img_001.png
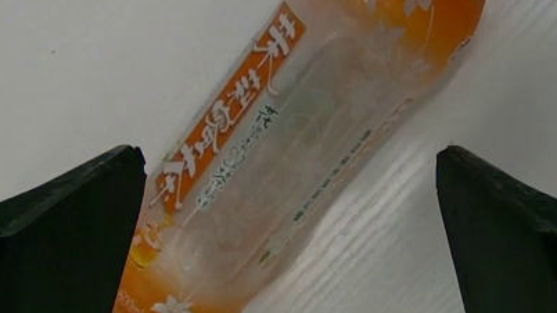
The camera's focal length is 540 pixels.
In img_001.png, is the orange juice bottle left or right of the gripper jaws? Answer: Right
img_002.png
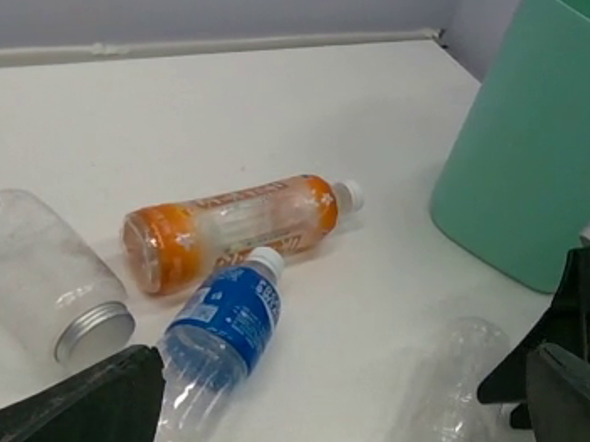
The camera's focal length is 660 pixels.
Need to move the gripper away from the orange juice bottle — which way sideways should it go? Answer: Right
